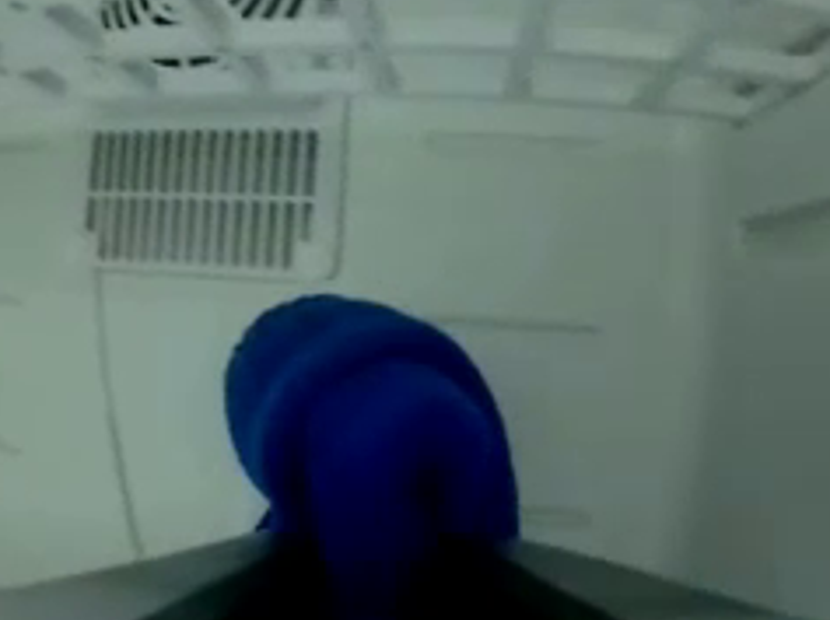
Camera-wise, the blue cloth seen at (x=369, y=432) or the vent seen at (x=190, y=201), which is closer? That would be the blue cloth.
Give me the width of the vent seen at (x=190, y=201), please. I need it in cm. Just about 5.2 cm.
